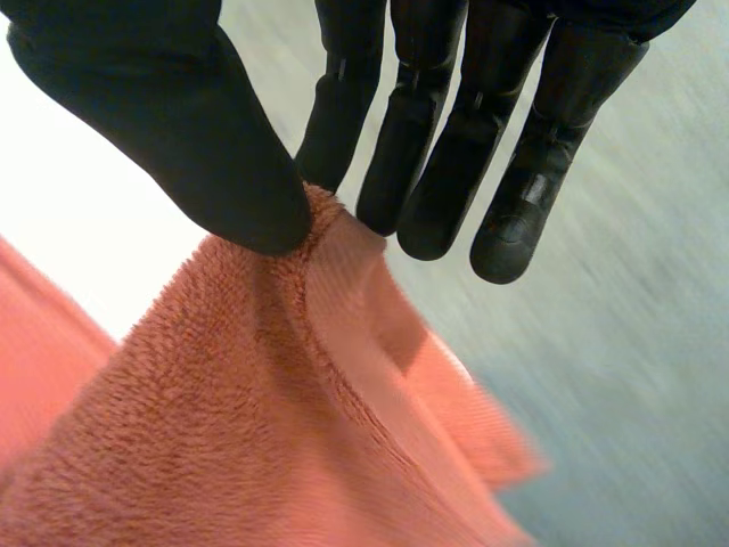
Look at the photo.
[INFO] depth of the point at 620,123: 0.516 m.
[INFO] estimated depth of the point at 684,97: 0.492 m.
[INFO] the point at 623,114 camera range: 0.513 m.
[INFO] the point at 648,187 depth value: 0.511 m.
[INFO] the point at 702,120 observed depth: 0.492 m.
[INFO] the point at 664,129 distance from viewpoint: 0.503 m.
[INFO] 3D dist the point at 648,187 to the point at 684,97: 0.102 m.
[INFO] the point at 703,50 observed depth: 0.481 m.
